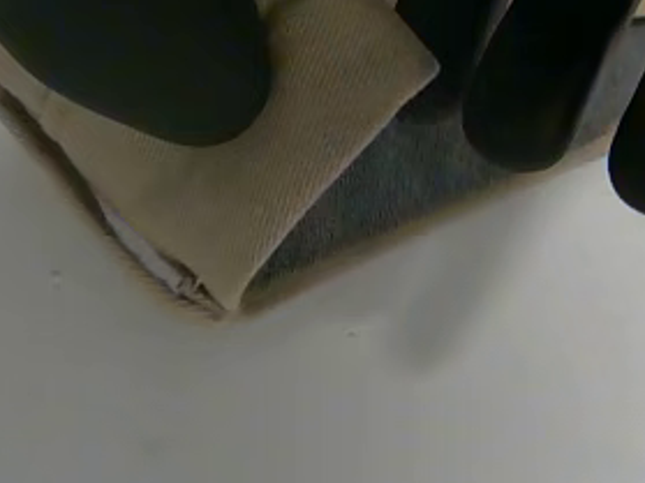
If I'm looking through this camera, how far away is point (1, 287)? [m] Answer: 0.162 m
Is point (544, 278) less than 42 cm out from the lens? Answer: yes
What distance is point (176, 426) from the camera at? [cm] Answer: 16.4 cm
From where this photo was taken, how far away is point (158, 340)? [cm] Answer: 16.7 cm
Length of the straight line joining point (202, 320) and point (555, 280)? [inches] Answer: 3.0 in
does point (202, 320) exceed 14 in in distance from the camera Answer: no
